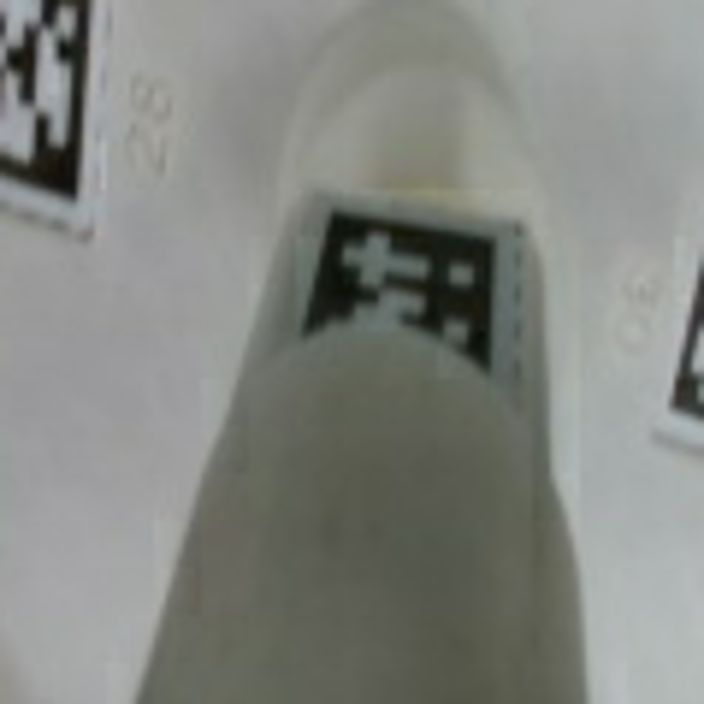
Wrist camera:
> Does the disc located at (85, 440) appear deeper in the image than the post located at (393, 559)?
Yes
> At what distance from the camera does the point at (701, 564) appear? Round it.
0.18 meters
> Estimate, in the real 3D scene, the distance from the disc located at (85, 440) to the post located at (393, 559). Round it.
0.09 meters
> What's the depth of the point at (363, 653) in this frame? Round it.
0.08 meters
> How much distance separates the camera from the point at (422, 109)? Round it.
0.15 meters
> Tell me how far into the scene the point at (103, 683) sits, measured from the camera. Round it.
0.18 meters
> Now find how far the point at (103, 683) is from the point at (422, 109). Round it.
0.08 meters
